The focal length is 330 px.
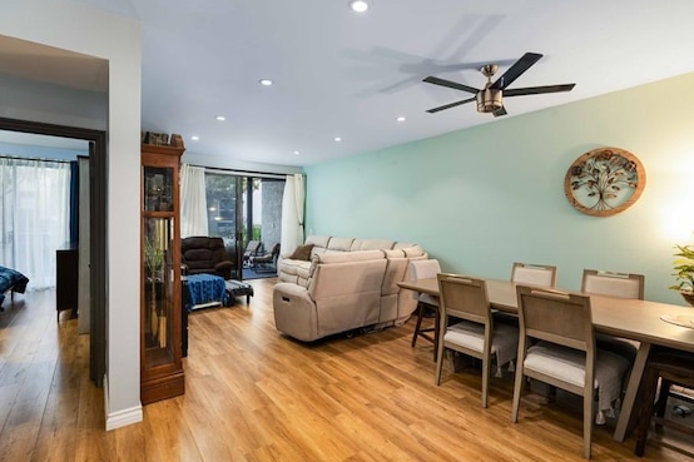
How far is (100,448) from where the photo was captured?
80.6 inches

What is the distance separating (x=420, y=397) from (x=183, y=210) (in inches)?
236

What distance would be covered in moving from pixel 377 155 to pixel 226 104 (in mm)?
3079

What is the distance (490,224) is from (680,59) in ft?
7.79

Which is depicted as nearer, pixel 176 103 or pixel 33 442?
pixel 33 442

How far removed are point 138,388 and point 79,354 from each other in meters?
1.71

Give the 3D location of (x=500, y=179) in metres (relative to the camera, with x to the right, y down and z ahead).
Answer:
(2.02, -0.68, 4.28)

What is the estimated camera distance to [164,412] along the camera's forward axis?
242 centimetres

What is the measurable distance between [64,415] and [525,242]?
15.2 ft

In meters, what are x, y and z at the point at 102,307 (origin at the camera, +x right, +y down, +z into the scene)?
(-1.97, 0.61, 2.75)

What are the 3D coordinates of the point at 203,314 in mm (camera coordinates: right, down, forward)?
(-2026, 1182, 4797)

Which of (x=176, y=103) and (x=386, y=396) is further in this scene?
(x=176, y=103)

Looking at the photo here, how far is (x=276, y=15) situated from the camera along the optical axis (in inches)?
85.1

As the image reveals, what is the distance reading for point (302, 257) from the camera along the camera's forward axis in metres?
7.27

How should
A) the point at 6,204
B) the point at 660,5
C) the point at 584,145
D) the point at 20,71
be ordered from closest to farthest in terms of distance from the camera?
the point at 660,5
the point at 20,71
the point at 584,145
the point at 6,204

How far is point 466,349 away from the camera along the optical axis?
2620mm

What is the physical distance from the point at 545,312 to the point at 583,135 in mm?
2443

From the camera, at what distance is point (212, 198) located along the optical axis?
7273 millimetres

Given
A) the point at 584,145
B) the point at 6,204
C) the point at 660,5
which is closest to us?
the point at 660,5

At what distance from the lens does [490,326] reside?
97.9 inches

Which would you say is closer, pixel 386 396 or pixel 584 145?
pixel 386 396

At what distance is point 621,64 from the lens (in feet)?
8.87

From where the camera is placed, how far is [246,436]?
85.3 inches
